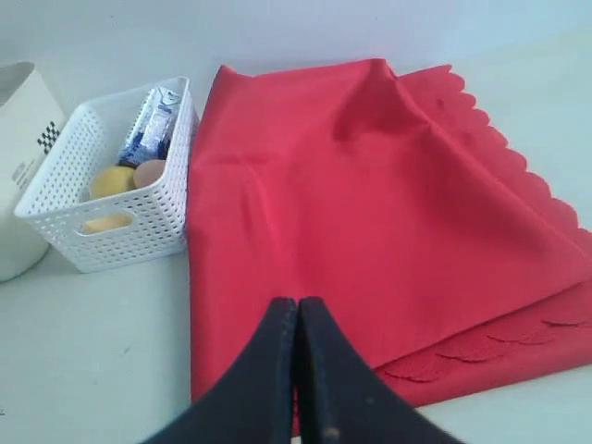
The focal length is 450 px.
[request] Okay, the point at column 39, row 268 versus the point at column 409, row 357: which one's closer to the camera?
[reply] The point at column 409, row 357.
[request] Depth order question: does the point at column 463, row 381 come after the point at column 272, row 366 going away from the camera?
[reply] Yes.
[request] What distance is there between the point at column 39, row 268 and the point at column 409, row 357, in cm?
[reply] Approx. 39.2 cm.
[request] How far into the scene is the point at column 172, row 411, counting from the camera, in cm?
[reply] Approx. 33.0 cm.
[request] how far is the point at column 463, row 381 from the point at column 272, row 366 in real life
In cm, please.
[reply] Approx. 24.8 cm.
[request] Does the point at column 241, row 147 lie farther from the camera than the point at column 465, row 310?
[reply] Yes.
